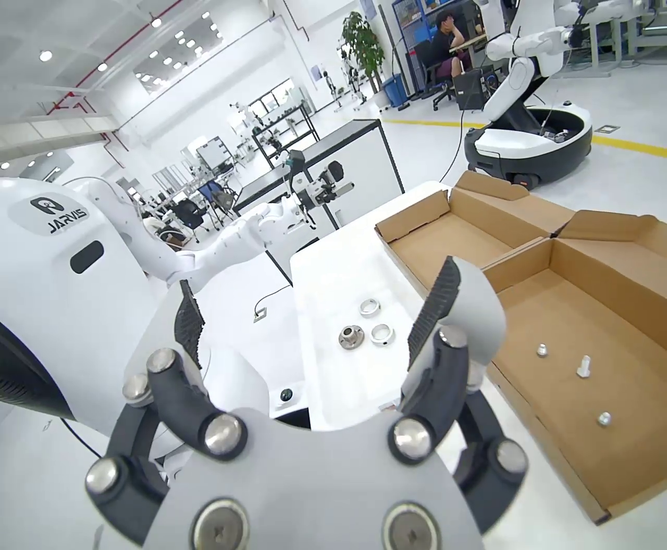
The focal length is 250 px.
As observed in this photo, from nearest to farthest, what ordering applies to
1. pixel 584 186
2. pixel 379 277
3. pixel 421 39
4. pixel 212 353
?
pixel 212 353 < pixel 379 277 < pixel 584 186 < pixel 421 39

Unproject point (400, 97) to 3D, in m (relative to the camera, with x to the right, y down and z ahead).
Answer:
(1.639, -3.456, 4.906)

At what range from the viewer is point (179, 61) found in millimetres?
5326

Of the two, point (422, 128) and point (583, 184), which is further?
point (422, 128)

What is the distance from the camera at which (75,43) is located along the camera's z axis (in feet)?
13.377

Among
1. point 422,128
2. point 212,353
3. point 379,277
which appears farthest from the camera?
point 422,128

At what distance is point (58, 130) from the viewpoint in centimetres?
482.9

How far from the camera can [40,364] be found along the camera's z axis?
28.5cm

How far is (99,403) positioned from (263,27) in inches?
285.37

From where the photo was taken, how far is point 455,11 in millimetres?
3146

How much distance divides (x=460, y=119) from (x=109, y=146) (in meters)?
7.397

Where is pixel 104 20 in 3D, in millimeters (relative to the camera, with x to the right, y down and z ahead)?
(-3890, -4500, 4051)

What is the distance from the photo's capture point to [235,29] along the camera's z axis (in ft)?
16.821

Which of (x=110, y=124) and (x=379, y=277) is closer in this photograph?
(x=379, y=277)

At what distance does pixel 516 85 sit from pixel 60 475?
4.342m

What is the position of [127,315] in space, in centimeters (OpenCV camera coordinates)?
(-29.3, 7.3, 37.7)

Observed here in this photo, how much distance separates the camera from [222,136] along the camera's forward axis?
5.997 meters

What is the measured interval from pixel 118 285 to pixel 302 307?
17.10 inches

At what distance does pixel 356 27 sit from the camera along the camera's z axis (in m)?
4.500

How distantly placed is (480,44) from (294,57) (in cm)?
418.9

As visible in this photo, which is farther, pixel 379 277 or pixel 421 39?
pixel 421 39

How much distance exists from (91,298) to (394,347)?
479mm

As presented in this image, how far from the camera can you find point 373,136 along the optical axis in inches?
40.90
